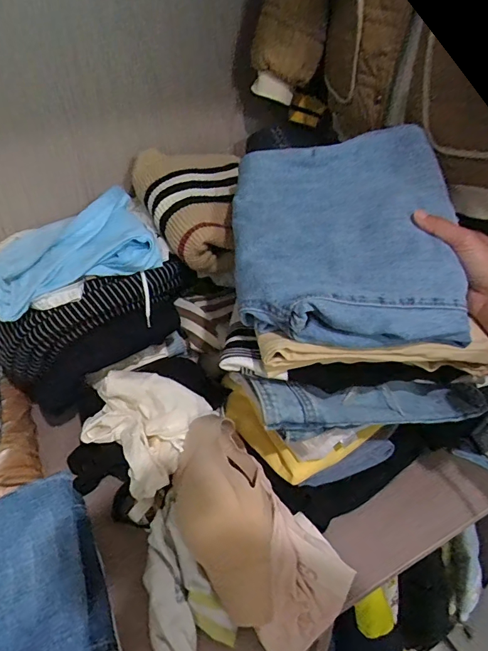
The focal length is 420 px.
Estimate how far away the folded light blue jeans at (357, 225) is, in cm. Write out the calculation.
Edge pixels: (235, 277), (466, 277)
True size: about 23.0 cm
Size in pixels = 466 - 235 = 231 px
Distance = focal length * true size / size in pixels = 420 * 23.0 / 231 = 41.8 cm
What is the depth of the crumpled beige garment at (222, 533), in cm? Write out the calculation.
Edge pixels: (189, 427), (269, 620)
True size: about 22.3 cm
Size in pixels = sqrt((269 - 189)^2 + (620 - 427)^2) = 209 px
Distance = focal length * true size / size in pixels = 420 * 22.3 / 209 = 44.8 cm
